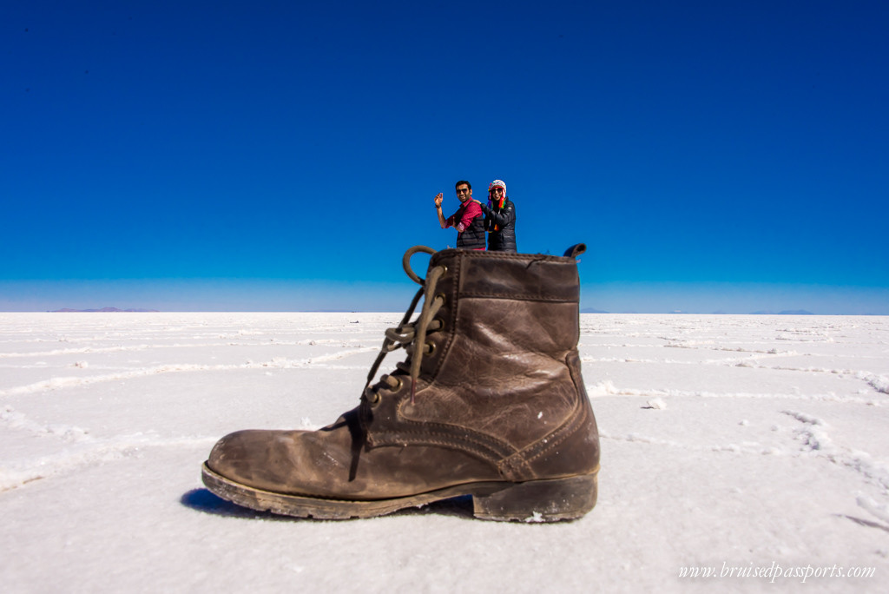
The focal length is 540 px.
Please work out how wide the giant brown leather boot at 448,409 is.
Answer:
The giant brown leather boot at 448,409: about 0.280 meters.
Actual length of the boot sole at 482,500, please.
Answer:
Best guess, 0.285 meters.
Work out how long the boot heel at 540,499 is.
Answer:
My estimate is 0.092 meters.
